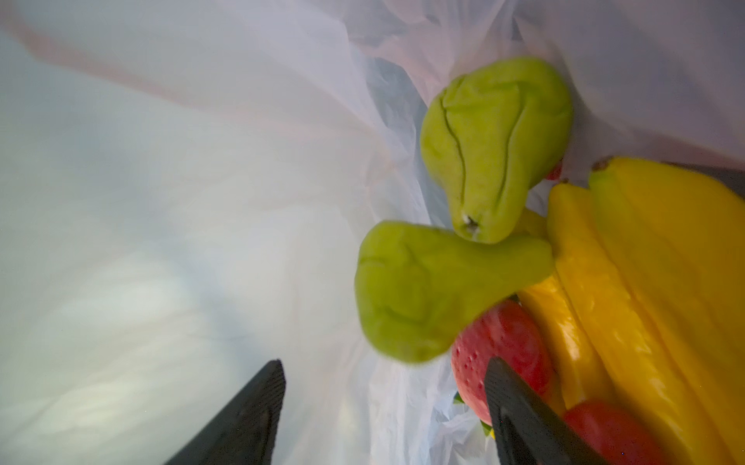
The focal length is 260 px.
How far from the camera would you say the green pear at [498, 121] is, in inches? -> about 4.0 inches
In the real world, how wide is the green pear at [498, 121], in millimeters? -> about 56 millimeters
